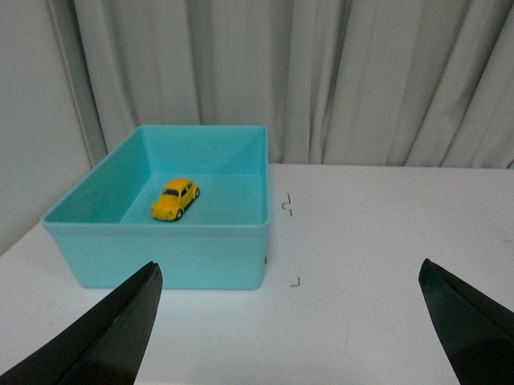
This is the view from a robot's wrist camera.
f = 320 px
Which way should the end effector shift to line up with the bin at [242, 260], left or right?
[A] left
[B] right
[A]
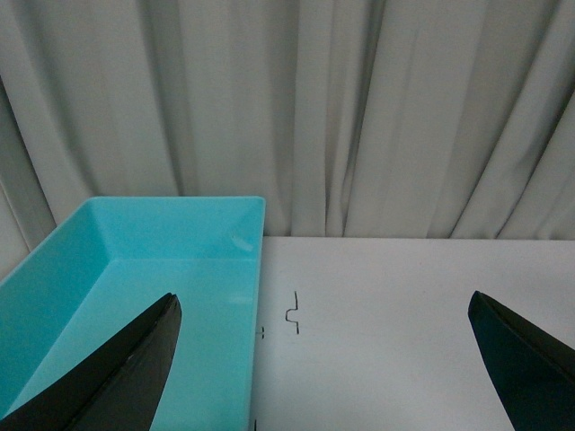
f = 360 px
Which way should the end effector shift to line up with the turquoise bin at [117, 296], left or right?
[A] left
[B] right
[A]
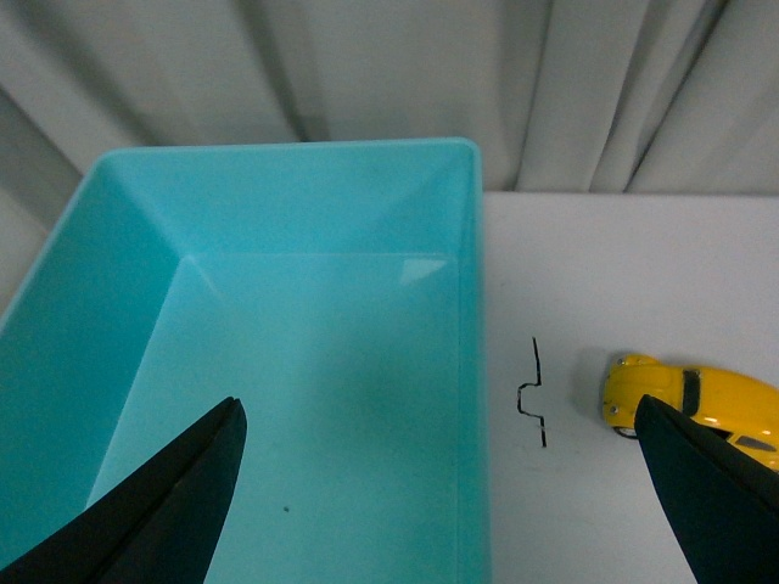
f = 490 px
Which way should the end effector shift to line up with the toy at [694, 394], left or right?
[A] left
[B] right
[B]
